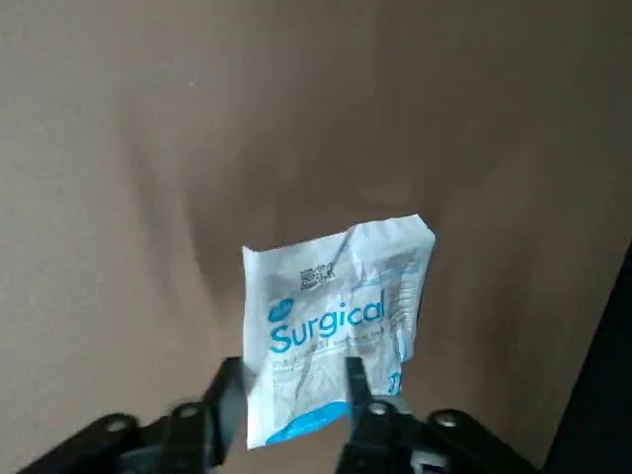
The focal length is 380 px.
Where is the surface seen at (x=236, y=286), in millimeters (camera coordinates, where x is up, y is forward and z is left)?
(-21, 165, 35)

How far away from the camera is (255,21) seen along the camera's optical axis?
0.127 metres

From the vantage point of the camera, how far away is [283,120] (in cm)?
14.5

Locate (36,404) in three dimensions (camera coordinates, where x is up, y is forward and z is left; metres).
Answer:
(-0.065, 0.148, 0.109)

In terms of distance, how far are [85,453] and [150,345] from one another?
7.0 centimetres

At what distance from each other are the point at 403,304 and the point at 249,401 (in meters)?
0.066

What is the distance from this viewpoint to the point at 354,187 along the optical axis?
0.171 m

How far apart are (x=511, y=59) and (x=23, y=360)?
0.798 feet

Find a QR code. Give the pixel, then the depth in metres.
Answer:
(317, 276), 0.128 metres

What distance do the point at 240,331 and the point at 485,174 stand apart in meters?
0.150

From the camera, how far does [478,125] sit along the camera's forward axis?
0.189 m

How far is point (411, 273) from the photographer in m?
0.139

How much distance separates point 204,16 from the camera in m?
0.120

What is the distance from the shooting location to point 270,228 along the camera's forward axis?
161mm

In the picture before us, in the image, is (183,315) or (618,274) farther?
(618,274)

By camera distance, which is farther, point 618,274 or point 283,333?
point 618,274

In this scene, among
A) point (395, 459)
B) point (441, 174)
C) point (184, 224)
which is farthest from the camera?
point (441, 174)

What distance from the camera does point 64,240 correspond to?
0.423 ft

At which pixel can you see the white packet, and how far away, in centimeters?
(337,327), 13.9 centimeters
